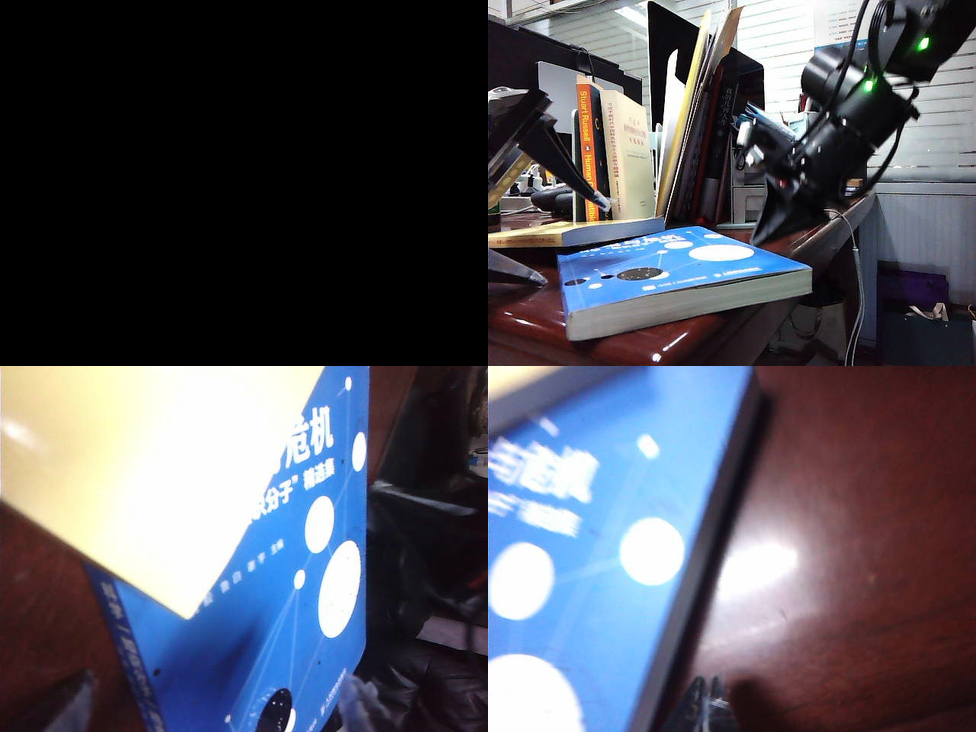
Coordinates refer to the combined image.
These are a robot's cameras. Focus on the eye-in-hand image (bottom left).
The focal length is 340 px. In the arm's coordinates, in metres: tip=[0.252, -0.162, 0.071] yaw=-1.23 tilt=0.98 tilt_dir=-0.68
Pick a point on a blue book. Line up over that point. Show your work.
Blue book: at (305, 618)
Going straight down, the gripper lands at: (174, 671)
Error right in the picture: about 0.081 m
Error up in the picture: about 0.001 m
Picture right, in the arm's axes = (cos(yaw), sin(yaw)) = (cos(-1.23), sin(-1.23)) = (0.334, -0.942)
Picture up, in the arm's axes = (-sin(yaw), cos(yaw)) = (0.942, 0.334)
Move = error right * picture right + error up * picture up = 0.081 * (0.334, -0.942) + 0.001 * (0.942, 0.334) = (0.028, -0.076) m
Goal = tip + move = (0.252, -0.162) + (0.028, -0.076) = (0.280, -0.238) m
Distance to move = sqrt(0.028^2 + (-0.076)^2) = 0.081 m
Lined up before the move (within 0.02 m)? 0.081 >= 0.02, so no
